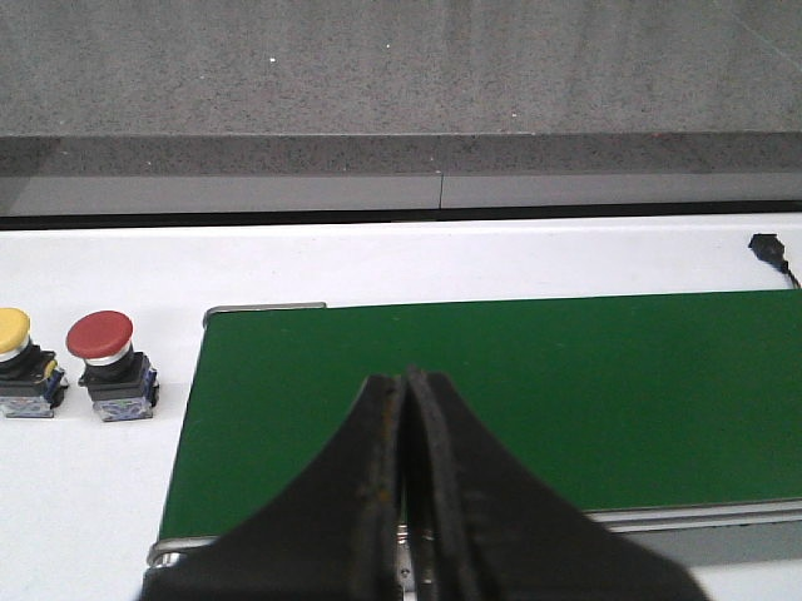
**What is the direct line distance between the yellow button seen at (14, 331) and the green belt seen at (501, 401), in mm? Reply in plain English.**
The distance from the yellow button seen at (14, 331) to the green belt seen at (501, 401) is 302 mm.

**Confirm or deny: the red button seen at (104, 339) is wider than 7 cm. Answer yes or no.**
no

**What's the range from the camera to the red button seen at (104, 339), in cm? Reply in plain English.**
In camera coordinates, the red button seen at (104, 339) has a depth of 37.9 cm.

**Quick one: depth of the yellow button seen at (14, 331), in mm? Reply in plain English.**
The yellow button seen at (14, 331) appears at a camera distance of 385 mm.

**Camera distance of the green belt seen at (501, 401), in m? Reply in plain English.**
Measured from the camera, the green belt seen at (501, 401) is 0.355 m away.

